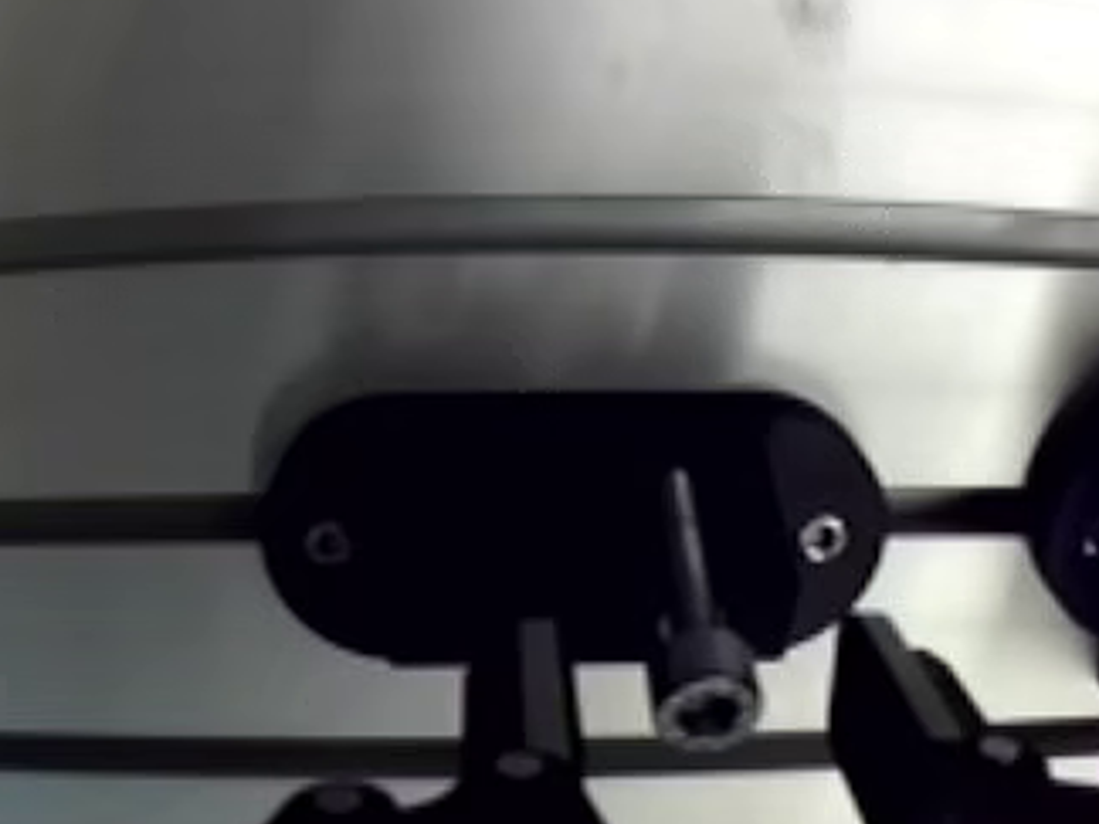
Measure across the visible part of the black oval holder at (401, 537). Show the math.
Physical size ≈ 10.5 cm
Opposite edges: (256, 532), (886, 521)
Size in the image = √((886 - 256)² + (532 - 521)²) = 630 px
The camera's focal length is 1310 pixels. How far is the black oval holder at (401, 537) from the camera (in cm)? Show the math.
Distance = focal length × physical size / size in the image = 1310 × 10.5 / 630 = 21.8 cm
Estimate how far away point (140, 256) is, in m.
0.207
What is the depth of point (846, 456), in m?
0.210
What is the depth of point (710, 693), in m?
0.173
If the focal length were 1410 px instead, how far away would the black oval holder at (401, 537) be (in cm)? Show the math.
Distance = focal length × physical size / size in the image = 1410 × 10.5 / 630 = 23.5 cm
